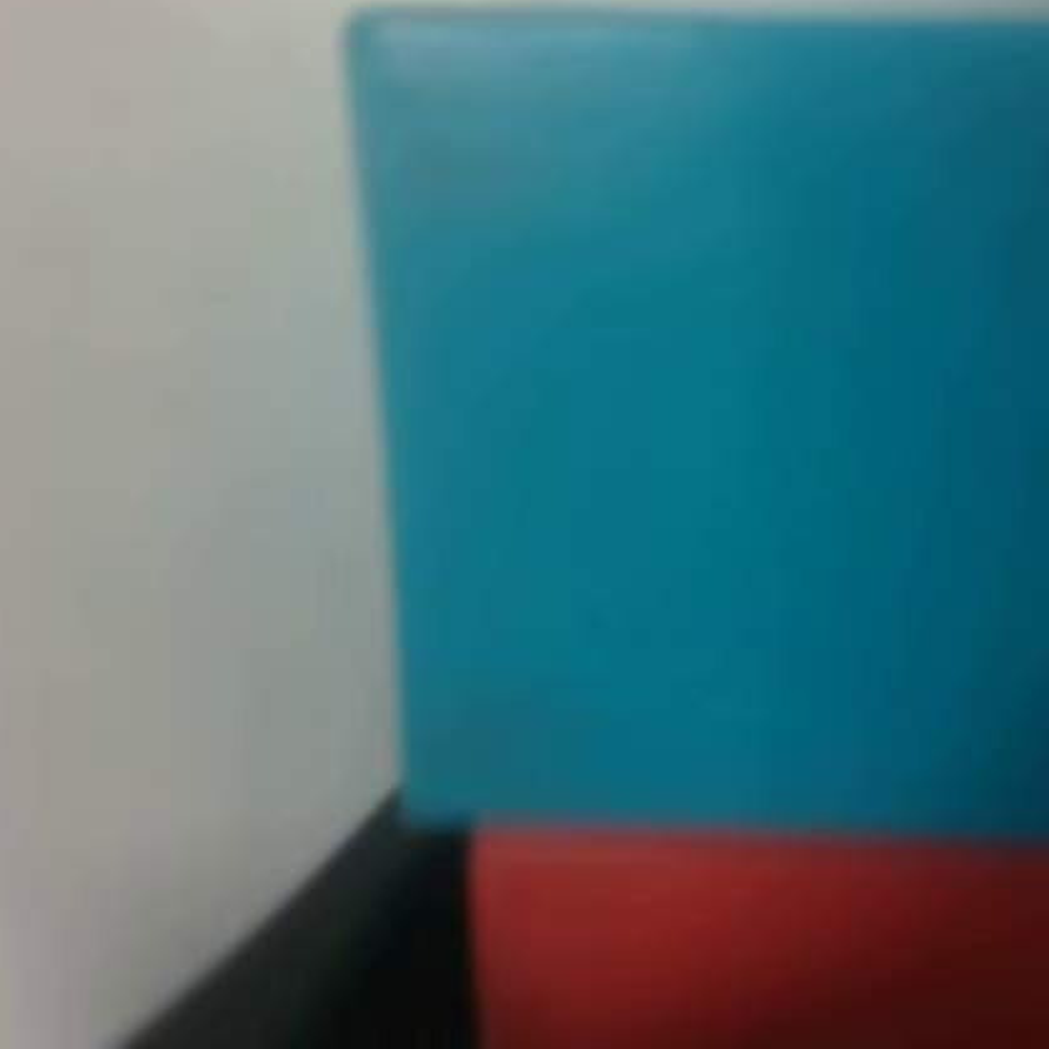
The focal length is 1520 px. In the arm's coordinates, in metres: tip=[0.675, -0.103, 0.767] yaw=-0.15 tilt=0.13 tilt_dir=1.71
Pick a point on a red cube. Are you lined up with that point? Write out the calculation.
Red cube: pixel (859, 940)
Where the gripper would land: (767, 829)
Offset right in the picture ≈ 0.005 m
Offset up in the picture ≈ 0.007 m (as if seen from straight overhead; perspective puts the point's pixel below the landing spot)
Picture right, in the arm's axes = (cos(yaw), sin(yaw)) = (cos(-0.15), sin(-0.15)) = (0.989, -0.149)
Picture up, in the arm's axes = (-sin(yaw), cos(yaw)) = (0.149, 0.989)
Move = offset right × picture right + offset up × picture up = 0.005 × (0.989, -0.149) + 0.007 × (0.149, 0.989) = (0.006, 0.006) m
Target = tip + move = (0.675, -0.103) + (0.006, 0.006) = (0.681, -0.097) m
Length of the move = √(0.006² + 0.006²) = 0.008 m
Lined up (within 0.02 m)? 0.008 < 0.02, so yes
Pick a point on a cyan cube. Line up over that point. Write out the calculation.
Cyan cube: pixel (794, 424)
Where the gripper would land: (767, 829)
Offset right in the picture ≈ 0.001 m
Offset up in the picture ≈ 0.040 m
Picture right, in the arm's axes = (cos(yaw), sin(yaw)) = (cos(-0.15), sin(-0.15)) = (0.989, -0.149)
Picture up, in the arm's axes = (-sin(yaw), cos(yaw)) = (0.149, 0.989)
Move = offset right × picture right + offset up × picture up = 0.001 × (0.989, -0.149) + 0.040 × (0.149, 0.989) = (0.007, 0.039) m
Target = tip + move = (0.675, -0.103) + (0.007, 0.039) = (0.682, -0.064) m
Length of the move = √(0.007² + 0.039²) = 0.040 m
Lined up to begin with (within 0.02 m)? 0.040 ≥ 0.02, so no
